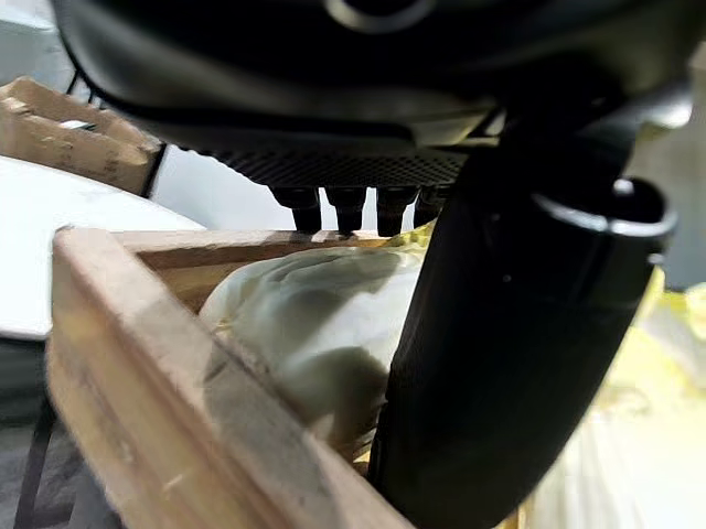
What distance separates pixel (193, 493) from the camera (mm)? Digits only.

66

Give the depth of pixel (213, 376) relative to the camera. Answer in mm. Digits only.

69

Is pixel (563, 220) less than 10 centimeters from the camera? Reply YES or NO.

YES

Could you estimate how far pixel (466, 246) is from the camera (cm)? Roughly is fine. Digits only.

5

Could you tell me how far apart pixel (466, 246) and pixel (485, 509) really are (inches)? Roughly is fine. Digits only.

2

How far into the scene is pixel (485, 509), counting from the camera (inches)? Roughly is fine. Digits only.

3

